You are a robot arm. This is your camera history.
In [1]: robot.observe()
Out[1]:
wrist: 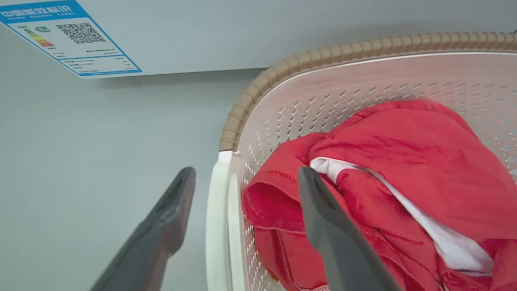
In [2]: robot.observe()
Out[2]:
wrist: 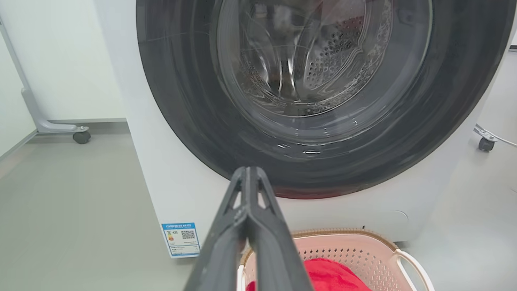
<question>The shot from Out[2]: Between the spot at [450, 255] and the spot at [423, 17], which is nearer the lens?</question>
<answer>the spot at [423, 17]</answer>
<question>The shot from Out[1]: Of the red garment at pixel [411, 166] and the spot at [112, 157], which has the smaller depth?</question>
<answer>the red garment at pixel [411, 166]</answer>
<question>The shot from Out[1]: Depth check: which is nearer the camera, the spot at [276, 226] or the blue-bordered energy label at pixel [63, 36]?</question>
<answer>the spot at [276, 226]</answer>
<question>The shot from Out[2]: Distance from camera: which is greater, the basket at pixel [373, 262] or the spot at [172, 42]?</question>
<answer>the basket at pixel [373, 262]</answer>
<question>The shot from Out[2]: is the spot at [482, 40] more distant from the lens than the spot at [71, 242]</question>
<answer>nope</answer>
